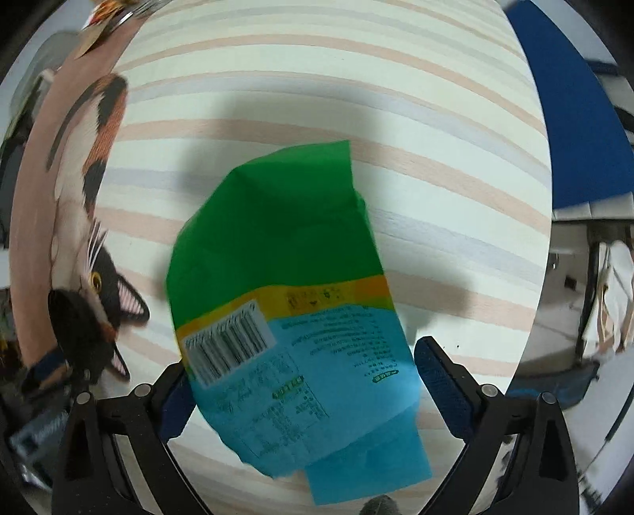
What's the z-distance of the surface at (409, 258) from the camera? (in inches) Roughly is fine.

Approx. 4 inches

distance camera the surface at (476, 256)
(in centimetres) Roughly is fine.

Approx. 11 centimetres

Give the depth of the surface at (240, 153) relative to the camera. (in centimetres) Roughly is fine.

Approx. 11 centimetres

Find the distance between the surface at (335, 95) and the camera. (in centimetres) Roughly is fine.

Approx. 10 centimetres

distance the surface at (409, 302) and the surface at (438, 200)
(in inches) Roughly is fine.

Approx. 2 inches

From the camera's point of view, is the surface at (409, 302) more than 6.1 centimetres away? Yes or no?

Yes

